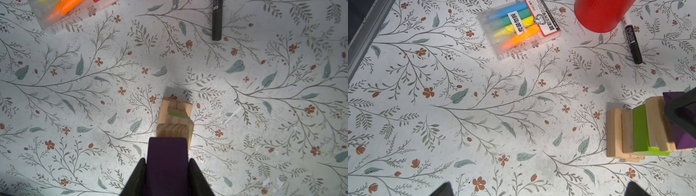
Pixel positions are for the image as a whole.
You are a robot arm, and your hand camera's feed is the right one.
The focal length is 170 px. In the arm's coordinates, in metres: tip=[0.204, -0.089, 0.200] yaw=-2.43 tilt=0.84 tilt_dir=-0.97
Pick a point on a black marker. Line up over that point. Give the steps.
Black marker: at (631, 41)
Spot straight below the gripper: (522, 175)
Gap right in the picture ≈ 0.223 m
Gap up in the picture ≈ 0.238 m
Picture right, in the arm's axes = (cos(yaw), sin(yaw)) = (cos(-2.43), sin(-2.43)) = (-0.757, -0.653)
Picture up, in the arm's axes = (-sin(yaw), cos(yaw)) = (0.653, -0.757)
Move = gap right × picture right + gap up × picture up = 0.223 × (-0.757, -0.653) + 0.238 × (0.653, -0.757) = (-0.013, -0.326) m
New position = tip + move = (0.204, -0.089) + (-0.013, -0.326) = (0.191, -0.415) m
Length of the move = √((-0.013)² + (-0.326)²) = 0.326 m
Lined up to begin with (within 0.02 m)? 0.326 ≥ 0.02, so no
